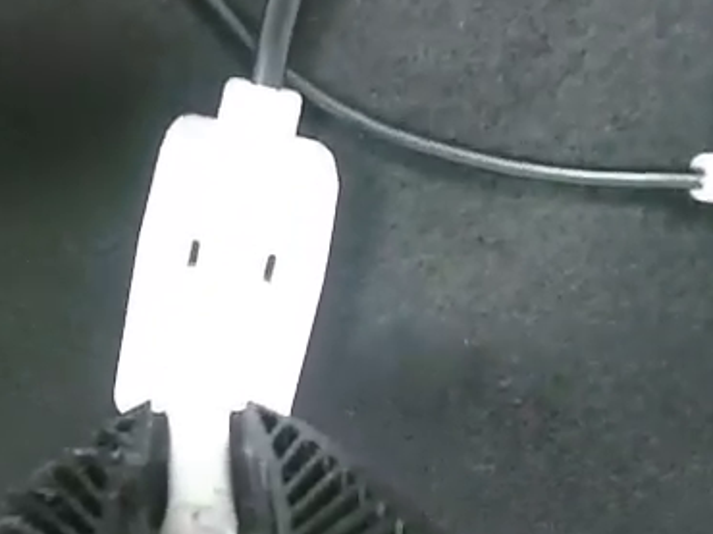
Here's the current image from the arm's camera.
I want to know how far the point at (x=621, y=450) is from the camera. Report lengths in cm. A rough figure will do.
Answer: about 17 cm
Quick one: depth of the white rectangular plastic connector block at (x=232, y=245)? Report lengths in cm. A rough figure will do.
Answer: about 13 cm
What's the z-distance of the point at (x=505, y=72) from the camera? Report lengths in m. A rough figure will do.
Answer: about 0.15 m
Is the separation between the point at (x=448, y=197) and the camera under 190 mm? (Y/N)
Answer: Y
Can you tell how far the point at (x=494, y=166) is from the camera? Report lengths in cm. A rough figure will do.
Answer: about 15 cm
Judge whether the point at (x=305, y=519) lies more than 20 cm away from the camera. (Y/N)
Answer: N
